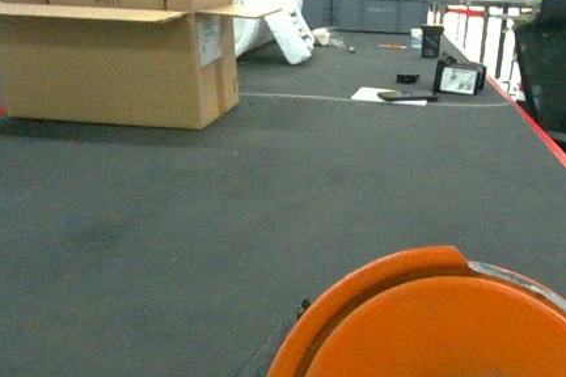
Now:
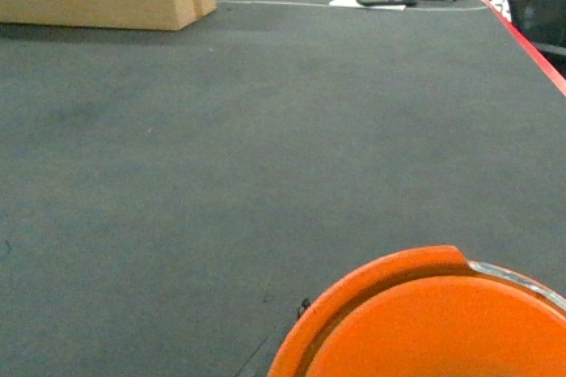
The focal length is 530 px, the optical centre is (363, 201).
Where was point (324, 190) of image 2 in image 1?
hidden
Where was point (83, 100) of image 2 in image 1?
[104, 216]
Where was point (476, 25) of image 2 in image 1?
[499, 123]
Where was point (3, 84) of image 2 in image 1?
[23, 195]
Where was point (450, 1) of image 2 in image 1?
[470, 96]
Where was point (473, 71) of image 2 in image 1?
[506, 181]
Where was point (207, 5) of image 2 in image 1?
[230, 102]
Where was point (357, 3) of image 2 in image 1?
[378, 97]
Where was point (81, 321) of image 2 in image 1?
out of view
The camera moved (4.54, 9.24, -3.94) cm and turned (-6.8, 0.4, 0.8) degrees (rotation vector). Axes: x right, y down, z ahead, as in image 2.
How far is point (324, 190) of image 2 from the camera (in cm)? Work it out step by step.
Match in image 1: hidden, so can't triangulate
Depth ~ 59.0 cm
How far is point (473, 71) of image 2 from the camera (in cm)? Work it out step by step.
Match in image 1: (506, 181)
Lens distortion: small
Corrected for the turn = (506, 181) rotated by (6.8, -0.4, -0.8) degrees = (503, 116)
Disparity in y = 116 - 71 = 45 px
Pixels from centre = 116 - 201 = -85 px
Depth = (focal length * move down - pixels from centre * move ahead) / disparity = (530 * 9.24 - (-85) * (-3.94)) / 45 = (4897.2 - 334.9) / 45 = 4562.3 / 45 = 101.4 cm
